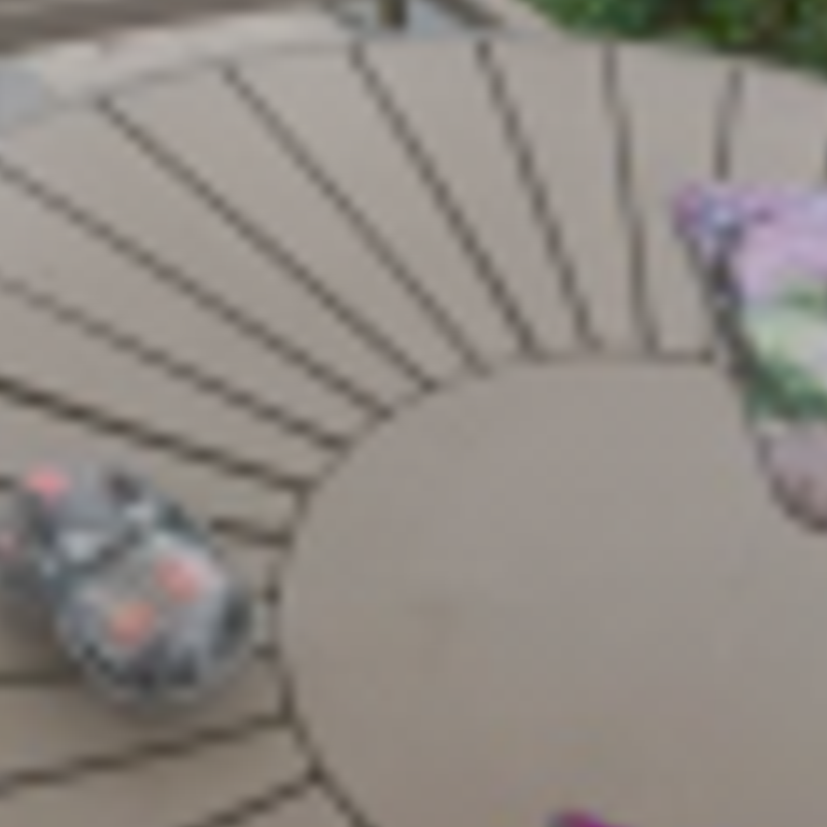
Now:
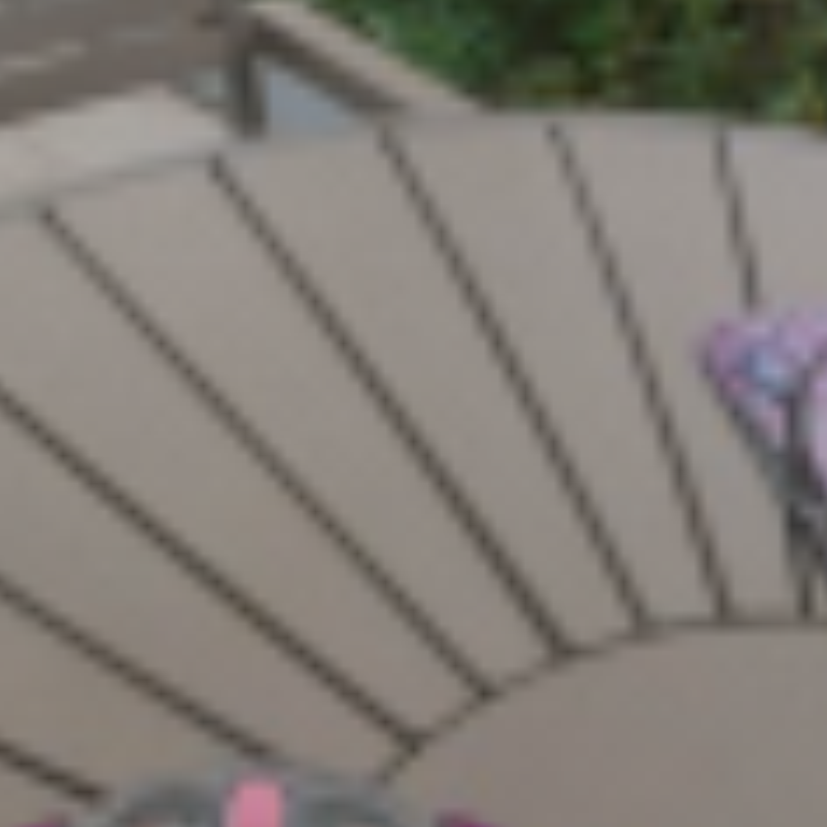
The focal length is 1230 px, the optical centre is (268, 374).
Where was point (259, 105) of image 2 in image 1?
[403, 19]
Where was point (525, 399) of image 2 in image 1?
[542, 214]
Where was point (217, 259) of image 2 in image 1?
[345, 109]
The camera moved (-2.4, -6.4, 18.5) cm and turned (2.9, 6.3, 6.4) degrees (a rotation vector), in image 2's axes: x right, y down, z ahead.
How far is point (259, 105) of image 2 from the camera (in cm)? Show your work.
In image 1: (403, 19)
Lens distortion: too large to triangulate
Estimated depth ≈ 100.6 cm
